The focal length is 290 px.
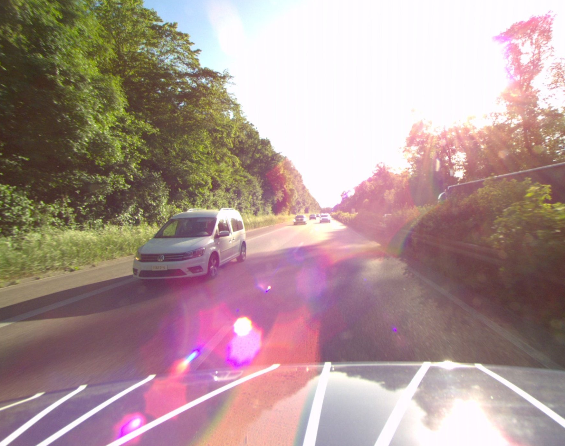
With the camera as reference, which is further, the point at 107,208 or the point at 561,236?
the point at 107,208

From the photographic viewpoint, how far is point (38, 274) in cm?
956

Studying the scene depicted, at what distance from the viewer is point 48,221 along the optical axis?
13982 mm

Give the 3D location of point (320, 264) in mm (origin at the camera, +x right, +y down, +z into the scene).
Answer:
(1340, 1356, 9615)

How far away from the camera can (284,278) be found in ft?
25.6

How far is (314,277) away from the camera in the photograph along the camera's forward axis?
773cm

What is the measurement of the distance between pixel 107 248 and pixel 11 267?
3.78 meters

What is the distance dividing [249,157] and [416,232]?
2010 inches

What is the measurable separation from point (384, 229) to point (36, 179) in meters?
16.0

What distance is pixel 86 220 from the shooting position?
16192 mm

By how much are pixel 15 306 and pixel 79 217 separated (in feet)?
34.6

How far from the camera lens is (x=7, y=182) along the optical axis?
15807 millimetres

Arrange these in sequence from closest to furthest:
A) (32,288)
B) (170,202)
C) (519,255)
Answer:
(519,255) → (32,288) → (170,202)

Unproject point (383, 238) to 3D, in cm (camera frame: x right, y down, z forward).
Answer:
(577, 88, 1581)

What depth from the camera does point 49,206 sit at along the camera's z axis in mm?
14974

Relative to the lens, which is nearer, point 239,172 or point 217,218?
point 217,218

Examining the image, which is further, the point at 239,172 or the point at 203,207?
the point at 239,172

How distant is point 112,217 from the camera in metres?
17.5

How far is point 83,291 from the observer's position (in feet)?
26.1

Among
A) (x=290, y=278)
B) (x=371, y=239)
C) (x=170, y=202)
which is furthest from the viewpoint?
(x=170, y=202)

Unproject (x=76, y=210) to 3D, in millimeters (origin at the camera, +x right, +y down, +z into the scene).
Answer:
(-9729, -606, 16001)

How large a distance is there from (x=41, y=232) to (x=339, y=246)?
1164 cm

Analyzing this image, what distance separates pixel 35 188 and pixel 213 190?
751 inches
